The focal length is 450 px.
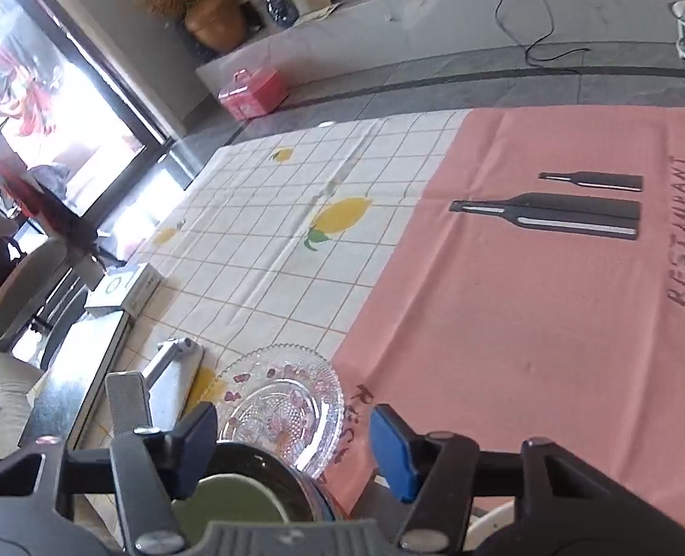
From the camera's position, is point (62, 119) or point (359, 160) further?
point (62, 119)

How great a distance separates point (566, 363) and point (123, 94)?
9.058ft

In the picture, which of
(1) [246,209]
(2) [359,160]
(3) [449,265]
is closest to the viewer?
(3) [449,265]

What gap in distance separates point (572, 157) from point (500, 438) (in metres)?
0.267

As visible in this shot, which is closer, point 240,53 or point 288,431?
point 288,431

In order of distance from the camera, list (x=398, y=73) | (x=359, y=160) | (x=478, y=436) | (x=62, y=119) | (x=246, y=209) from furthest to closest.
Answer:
1. (x=62, y=119)
2. (x=398, y=73)
3. (x=246, y=209)
4. (x=359, y=160)
5. (x=478, y=436)

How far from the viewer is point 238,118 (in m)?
2.124

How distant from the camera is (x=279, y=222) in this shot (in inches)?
20.43

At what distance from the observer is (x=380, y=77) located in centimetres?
169.1

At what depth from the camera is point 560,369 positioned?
25.7cm

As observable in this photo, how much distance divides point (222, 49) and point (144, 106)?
0.636m

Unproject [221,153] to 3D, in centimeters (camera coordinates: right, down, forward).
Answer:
(-22.1, -23.5, 79.7)

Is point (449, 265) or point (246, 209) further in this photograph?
point (246, 209)

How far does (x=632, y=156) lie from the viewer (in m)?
0.335

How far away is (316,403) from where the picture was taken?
0.328 m

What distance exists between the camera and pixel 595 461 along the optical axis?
0.210 metres

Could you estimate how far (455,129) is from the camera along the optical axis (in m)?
0.483

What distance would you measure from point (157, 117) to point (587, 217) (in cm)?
261.3

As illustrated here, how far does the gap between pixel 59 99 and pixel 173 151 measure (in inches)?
34.95

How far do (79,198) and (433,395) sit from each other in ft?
10.033

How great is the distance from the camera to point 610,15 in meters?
1.083

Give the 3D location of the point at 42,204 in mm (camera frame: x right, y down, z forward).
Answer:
(-909, -242, 1151)

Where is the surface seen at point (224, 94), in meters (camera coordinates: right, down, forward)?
(-0.559, -0.908, 2.036)
